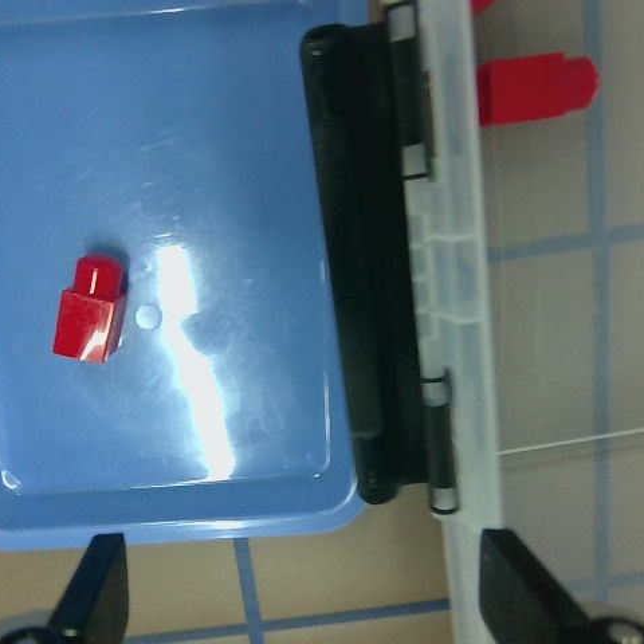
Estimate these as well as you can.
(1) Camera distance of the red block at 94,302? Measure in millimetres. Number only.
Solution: 350
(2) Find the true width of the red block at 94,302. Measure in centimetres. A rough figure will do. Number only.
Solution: 3
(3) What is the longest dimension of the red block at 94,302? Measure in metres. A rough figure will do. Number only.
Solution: 0.06
